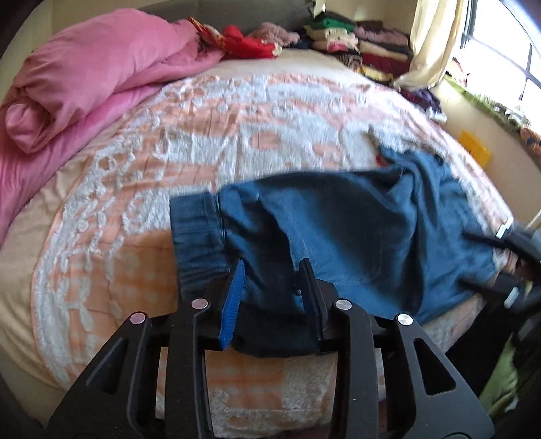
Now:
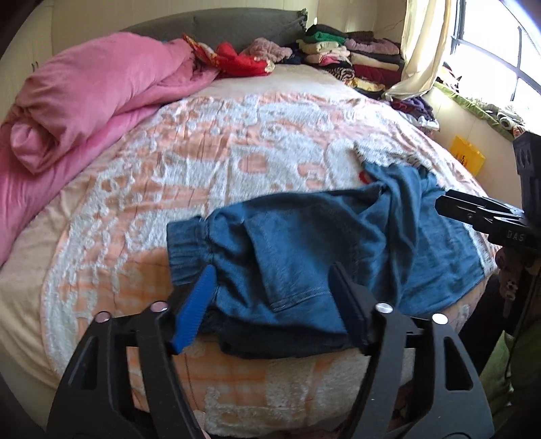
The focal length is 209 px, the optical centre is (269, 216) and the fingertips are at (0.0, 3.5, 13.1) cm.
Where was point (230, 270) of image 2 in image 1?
[245, 248]
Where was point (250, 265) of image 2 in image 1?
[268, 245]
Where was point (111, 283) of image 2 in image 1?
[105, 269]
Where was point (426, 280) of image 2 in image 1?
[446, 271]
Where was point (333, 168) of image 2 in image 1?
[349, 149]
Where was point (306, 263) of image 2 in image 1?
[328, 246]
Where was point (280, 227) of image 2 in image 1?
[299, 206]
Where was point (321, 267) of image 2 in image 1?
[344, 252]
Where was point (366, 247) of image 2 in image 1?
[392, 231]
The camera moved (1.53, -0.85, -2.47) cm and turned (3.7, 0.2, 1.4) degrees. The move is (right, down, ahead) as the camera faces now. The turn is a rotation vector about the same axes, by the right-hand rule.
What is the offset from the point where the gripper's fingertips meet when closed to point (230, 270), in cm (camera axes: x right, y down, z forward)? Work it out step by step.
In image 1: (245, 248)
Lens distortion: too large to triangulate
Depth ≈ 15.7 cm
Right of the camera ≈ -3.1 cm
Down from the camera ≈ 4.2 cm
Offset = (right, down, depth) − fingertips = (-3.1, 4.2, 15.7) − (0.0, 3.5, 13.1) = (-3.1, 0.7, 2.6) cm
Between the fingers? no
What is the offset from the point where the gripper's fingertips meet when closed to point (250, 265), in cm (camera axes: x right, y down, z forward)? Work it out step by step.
In image 1: (268, 245)
Lens distortion: small
With the camera's turn undone = (268, 245) rotated by (-3.7, -0.2, -1.4) degrees = (268, 259)
Disparity in x = 268 − 250 = 18 px
Pixels from centre = 268 − 269 = -1 px
Depth = (focal length × move right − pixels from centre × move ahead) ÷ disparity = (209 × 1.53 − (-1) × (-2.47)) ÷ 18 = (319.77 − 2.47) ÷ 18 = 317.3 ÷ 18 = 17.6 cm
Right of the camera ≈ -1.7 cm
Down from the camera ≈ 4.3 cm
Offset = (right, down, depth) − fingertips = (-1.7, 4.3, 17.6) − (0.0, 3.5, 13.1) = (-1.7, 0.8, 4.5) cm
Between the fingers? no
